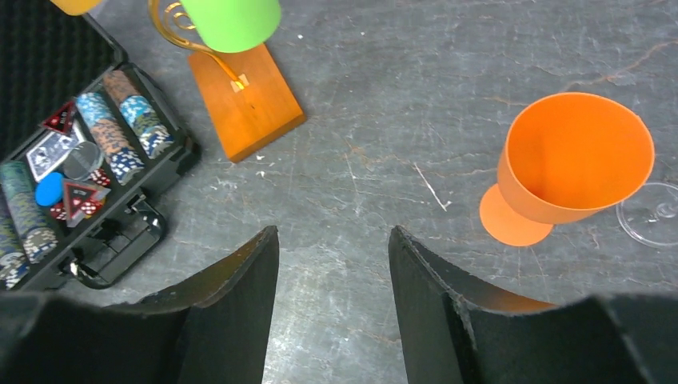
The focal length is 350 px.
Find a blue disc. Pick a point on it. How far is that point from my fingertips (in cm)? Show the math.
Where the fingertips would meet: at (333, 232), depth ~ 15.0 cm
Blue disc: at (50, 187), depth ~ 48.3 cm
Ahead = object depth - fingertip depth = 48.3 - 15.0 = 33.3 cm
Right of the fingertips ~ -40.3 cm
Down from the fingertips ~ -2.5 cm
Distance = sqrt(ahead**2 + right**2 + down**2) = sqrt(33.3**2 + (-40.3)**2 + (-2.5)**2) = 52.3 cm
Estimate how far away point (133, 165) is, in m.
0.451
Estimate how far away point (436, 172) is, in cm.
40.9
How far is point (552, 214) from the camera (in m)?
0.229
